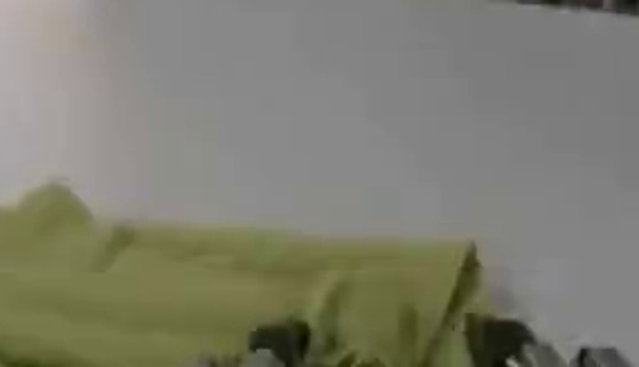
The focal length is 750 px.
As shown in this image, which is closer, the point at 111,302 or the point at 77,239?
the point at 111,302

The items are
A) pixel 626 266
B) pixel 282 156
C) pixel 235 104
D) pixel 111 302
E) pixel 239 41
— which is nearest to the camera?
pixel 111 302

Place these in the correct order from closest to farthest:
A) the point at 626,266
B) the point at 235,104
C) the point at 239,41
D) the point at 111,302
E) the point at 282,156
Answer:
1. the point at 111,302
2. the point at 626,266
3. the point at 282,156
4. the point at 235,104
5. the point at 239,41

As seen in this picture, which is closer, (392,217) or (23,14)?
(392,217)

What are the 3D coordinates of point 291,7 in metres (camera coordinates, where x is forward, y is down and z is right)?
(0.536, -0.125, -0.019)

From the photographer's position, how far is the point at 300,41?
482mm

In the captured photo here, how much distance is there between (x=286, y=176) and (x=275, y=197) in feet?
0.06

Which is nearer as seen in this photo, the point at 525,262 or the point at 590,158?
the point at 525,262

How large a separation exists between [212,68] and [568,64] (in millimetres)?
225

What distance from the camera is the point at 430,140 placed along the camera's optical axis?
1.235 feet

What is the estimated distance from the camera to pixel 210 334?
0.25 meters

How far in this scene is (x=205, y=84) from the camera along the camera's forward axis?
0.42 metres

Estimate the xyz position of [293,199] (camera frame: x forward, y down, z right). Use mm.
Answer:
(327, 7, -11)

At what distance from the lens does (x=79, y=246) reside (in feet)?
0.96

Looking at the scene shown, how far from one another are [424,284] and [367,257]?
1.04 inches

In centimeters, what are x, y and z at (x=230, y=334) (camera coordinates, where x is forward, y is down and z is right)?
(25.4, 5.1, -2.9)

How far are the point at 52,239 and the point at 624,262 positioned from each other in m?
0.23

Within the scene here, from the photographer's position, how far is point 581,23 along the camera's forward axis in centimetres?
53.5

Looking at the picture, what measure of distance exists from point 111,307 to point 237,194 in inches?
3.33

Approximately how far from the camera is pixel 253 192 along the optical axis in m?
0.33

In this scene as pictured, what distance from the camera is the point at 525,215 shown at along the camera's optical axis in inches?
12.71

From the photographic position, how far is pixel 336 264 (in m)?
0.29

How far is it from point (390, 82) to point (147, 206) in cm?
17.6
